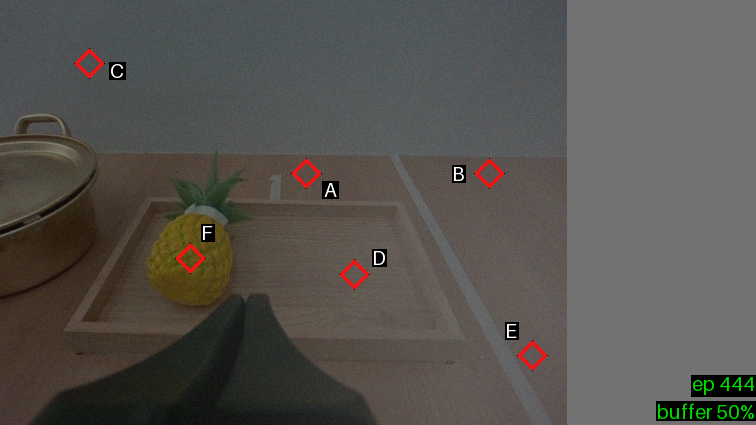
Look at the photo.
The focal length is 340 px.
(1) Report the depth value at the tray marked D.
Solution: roughly 287 millimetres
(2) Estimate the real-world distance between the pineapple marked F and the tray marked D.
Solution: roughly 137 millimetres
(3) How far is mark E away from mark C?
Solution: roughly 531 millimetres
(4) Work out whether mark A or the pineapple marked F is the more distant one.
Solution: mark A
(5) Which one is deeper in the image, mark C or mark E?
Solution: mark C
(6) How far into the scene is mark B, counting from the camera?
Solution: roughly 446 millimetres
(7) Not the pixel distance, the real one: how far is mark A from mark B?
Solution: roughly 240 millimetres
